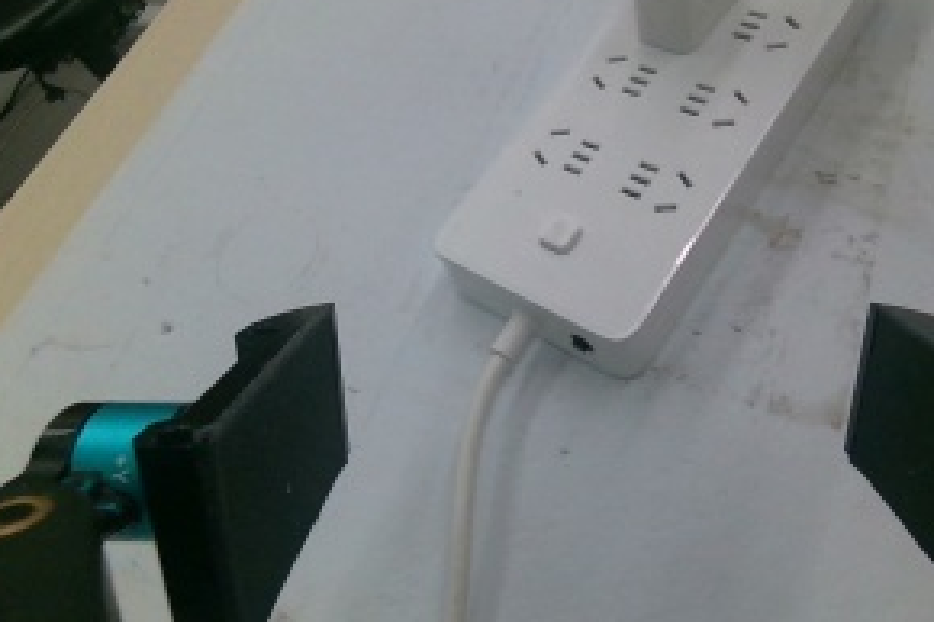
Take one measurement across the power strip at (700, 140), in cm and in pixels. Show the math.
Physical span ≈ 8.4 cm
Edges: (585, 65), (763, 181)
Span in pixels = √((763 − 585)² + (181 − 65)²) = 212 px
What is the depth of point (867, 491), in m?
0.212
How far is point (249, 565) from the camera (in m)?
0.078
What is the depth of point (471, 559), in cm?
22.9
